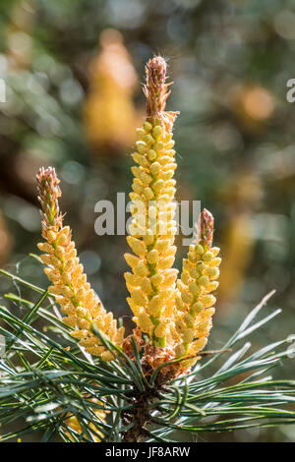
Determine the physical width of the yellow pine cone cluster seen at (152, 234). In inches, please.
0.4 inches.
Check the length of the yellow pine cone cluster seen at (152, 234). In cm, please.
5.2 centimetres.
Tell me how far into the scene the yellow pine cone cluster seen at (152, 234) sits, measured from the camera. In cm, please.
20.7 centimetres.
